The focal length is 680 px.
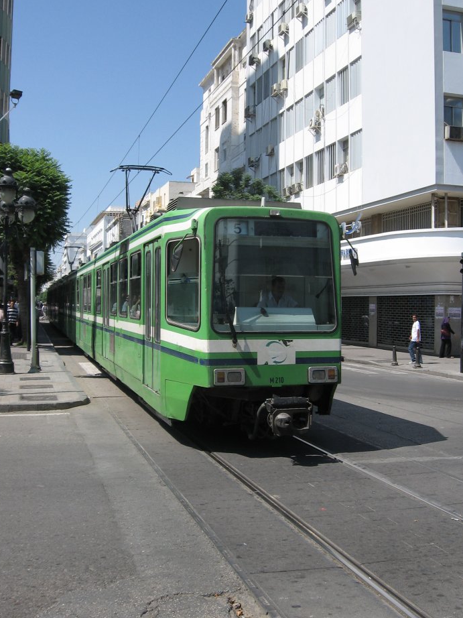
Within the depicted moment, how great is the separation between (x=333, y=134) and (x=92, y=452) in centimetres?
2835

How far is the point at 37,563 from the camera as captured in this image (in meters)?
4.77

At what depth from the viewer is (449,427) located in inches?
427

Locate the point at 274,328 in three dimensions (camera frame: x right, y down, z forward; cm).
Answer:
(52, 23, 826)

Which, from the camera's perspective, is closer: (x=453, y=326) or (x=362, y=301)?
(x=453, y=326)

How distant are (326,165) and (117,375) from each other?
24119 mm

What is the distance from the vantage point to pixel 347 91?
32.7 metres

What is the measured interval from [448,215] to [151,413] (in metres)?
19.7

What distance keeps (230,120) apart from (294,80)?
12006 millimetres

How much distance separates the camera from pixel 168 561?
4.84 m

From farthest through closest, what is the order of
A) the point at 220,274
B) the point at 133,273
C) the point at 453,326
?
the point at 453,326, the point at 133,273, the point at 220,274

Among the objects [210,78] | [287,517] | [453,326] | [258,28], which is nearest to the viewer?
[287,517]

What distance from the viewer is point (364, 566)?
476 centimetres

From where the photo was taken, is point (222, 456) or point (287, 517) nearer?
point (287, 517)

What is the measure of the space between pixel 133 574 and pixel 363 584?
154 cm

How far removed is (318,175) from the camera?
3591 cm

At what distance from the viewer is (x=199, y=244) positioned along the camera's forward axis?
818cm

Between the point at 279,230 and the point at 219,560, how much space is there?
4585mm

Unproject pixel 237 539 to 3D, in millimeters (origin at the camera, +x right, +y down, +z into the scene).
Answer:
(47, 1813, 5314)

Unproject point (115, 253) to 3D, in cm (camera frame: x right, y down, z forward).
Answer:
(-239, -114, 1394)

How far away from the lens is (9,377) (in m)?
16.1

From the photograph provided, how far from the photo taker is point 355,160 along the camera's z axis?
105 ft

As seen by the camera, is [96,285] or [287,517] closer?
[287,517]
